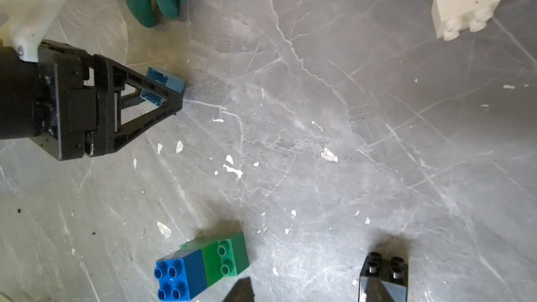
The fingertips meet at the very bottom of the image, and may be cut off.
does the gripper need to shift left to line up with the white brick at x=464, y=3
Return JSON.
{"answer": false}
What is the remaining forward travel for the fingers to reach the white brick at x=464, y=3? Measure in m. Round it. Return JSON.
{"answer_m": 0.12}
